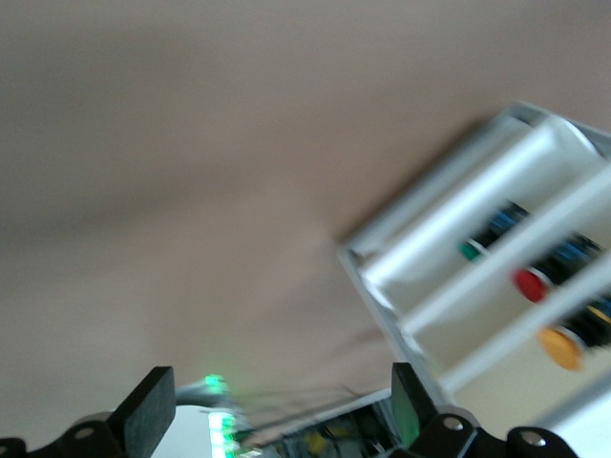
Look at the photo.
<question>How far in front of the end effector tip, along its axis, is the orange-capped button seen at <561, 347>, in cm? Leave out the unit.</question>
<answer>13.2</answer>
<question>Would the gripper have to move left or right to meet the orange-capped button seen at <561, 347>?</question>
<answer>right</answer>
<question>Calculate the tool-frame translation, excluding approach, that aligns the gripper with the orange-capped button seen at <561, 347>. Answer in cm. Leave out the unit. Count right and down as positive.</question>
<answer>21.7, 4.3</answer>
